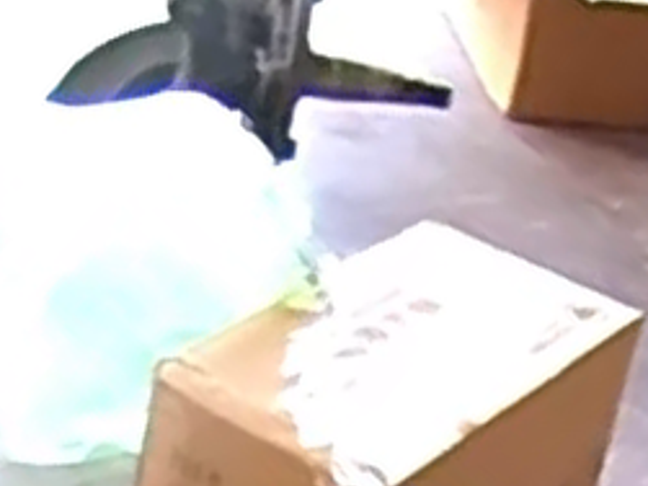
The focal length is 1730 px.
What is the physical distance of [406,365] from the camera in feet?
2.787

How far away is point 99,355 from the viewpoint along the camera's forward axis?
107.8cm

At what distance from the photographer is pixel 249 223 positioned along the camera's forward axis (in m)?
1.009

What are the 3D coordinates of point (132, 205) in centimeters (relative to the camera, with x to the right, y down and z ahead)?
(-11.5, -2.3, 103.8)

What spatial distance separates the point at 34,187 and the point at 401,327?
29.0 cm

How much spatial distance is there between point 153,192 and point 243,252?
0.067 meters

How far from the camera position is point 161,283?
3.449 feet

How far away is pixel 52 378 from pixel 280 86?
0.340 m

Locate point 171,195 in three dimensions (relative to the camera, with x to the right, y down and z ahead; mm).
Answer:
(-90, -28, 1022)

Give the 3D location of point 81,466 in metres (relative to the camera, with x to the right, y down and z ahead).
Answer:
(-0.150, 0.138, 1.068)

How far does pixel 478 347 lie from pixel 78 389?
1.001 feet

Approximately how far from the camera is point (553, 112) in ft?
5.303

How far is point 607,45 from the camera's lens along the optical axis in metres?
1.560

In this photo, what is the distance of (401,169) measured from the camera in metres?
1.524

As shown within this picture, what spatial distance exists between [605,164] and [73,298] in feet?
2.094

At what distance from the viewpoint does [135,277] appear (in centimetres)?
105.7

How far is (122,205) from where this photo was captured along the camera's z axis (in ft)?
3.415
